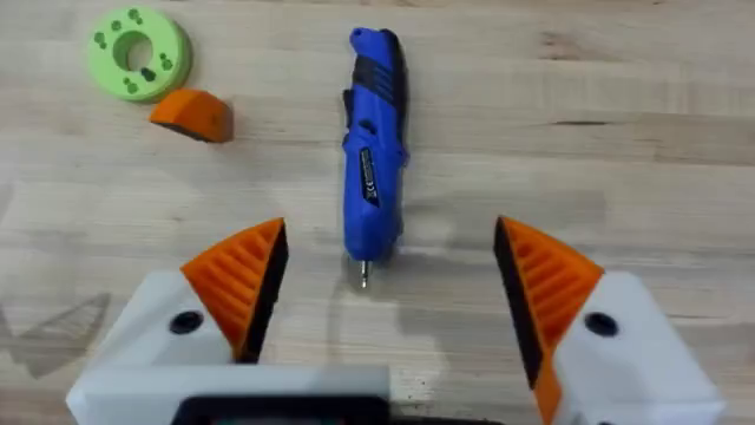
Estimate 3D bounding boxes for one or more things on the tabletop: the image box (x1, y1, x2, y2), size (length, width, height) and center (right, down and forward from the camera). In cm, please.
- orange plastic piece: [150, 89, 232, 143]; [4.0, 2.9, 8.6]; [-15.1, -8.2, 36.9] cm
- blue electric screwdriver: [343, 28, 408, 287]; [21.2, 5.3, 4.4]; [-0.2, -5.0, 38.1] cm

